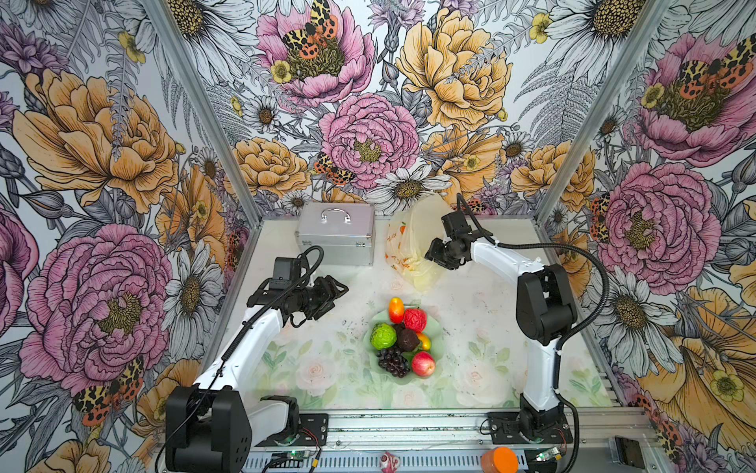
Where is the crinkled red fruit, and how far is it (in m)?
(415, 319), 0.851 m
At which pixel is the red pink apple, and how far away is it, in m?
(422, 361), 0.765 m
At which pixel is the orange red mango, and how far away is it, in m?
(396, 304), 0.870 m
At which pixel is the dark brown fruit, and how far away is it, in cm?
(408, 340), 80.4 cm
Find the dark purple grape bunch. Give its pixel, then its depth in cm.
(391, 360), 79.8 cm
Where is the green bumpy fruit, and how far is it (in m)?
(382, 335), 0.807 m
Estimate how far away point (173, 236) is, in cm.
79.9
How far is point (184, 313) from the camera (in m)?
0.838
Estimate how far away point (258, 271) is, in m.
1.082
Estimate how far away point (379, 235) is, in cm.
117.3
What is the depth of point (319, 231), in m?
0.999
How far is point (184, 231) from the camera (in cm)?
84.2
